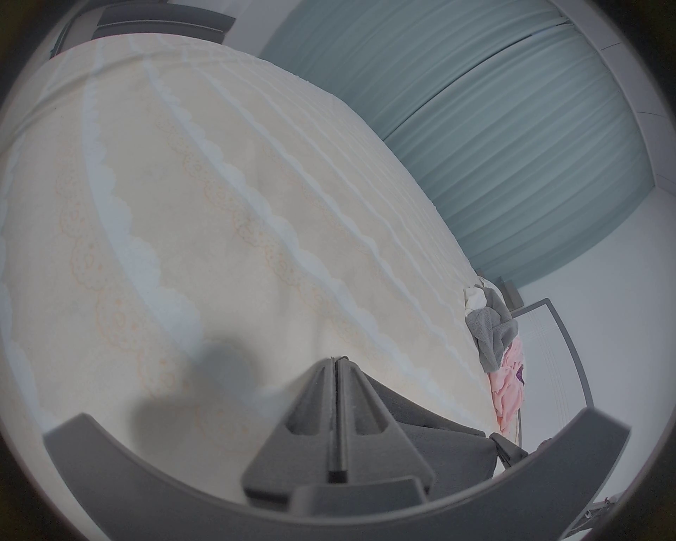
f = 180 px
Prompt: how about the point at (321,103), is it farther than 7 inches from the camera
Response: Yes.

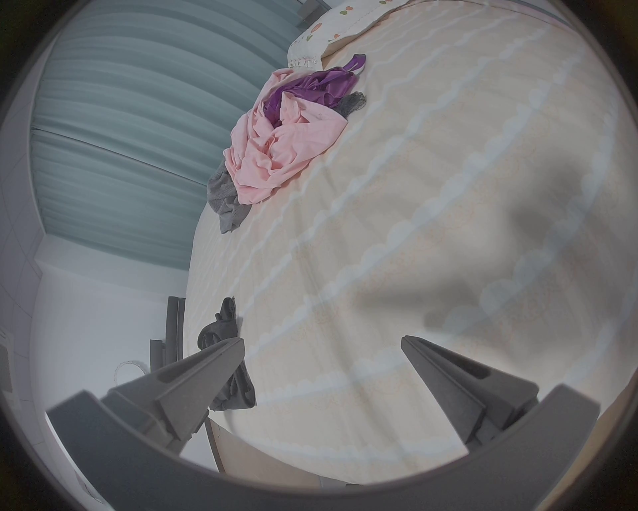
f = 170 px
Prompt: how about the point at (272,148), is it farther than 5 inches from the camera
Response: Yes.

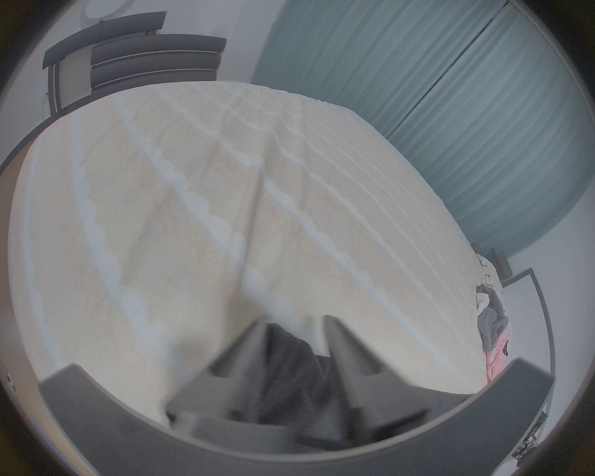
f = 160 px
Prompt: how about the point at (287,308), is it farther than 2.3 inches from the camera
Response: Yes.

